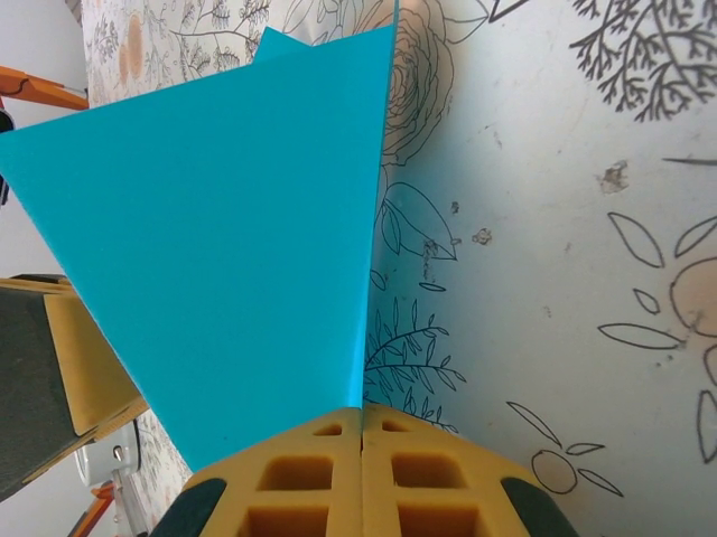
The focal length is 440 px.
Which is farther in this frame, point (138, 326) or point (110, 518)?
point (110, 518)

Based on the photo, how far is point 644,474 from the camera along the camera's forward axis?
0.068 meters

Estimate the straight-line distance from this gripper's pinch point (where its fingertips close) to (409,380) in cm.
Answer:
2.0

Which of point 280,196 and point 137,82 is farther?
point 137,82

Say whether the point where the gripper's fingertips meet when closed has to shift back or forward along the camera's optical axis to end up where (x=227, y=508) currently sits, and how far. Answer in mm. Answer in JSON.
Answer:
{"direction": "back", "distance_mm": 36}

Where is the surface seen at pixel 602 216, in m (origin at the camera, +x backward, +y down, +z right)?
(-0.069, -0.008, 0.038)

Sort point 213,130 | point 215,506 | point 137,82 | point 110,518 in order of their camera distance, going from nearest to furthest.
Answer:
1. point 215,506
2. point 213,130
3. point 137,82
4. point 110,518

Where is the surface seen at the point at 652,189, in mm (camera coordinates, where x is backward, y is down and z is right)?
(-63, -11, 42)

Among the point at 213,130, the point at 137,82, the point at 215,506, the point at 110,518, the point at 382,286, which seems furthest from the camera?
the point at 110,518

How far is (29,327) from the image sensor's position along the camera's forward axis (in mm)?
105

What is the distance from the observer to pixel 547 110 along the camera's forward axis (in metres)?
0.074

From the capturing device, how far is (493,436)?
0.090m

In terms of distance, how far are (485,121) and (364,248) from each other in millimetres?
34

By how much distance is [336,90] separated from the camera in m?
0.088

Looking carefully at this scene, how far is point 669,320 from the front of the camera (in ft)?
0.206

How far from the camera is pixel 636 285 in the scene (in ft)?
0.216

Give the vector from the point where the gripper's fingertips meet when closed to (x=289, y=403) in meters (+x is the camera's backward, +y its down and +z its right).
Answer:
(-0.004, -0.004, -0.016)

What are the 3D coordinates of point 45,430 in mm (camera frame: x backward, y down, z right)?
(-105, 39, -75)

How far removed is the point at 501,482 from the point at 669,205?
0.046 meters

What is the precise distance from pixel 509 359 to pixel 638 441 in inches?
0.95

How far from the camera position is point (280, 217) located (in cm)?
9.0

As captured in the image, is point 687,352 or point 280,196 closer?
point 687,352

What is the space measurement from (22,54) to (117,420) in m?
0.548

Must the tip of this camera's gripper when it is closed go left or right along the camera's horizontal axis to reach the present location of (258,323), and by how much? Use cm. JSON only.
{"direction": "left", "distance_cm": 2.2}

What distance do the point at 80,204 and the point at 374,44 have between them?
65mm

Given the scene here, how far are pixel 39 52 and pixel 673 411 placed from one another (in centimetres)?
64.8

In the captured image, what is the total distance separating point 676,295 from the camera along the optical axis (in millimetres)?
62
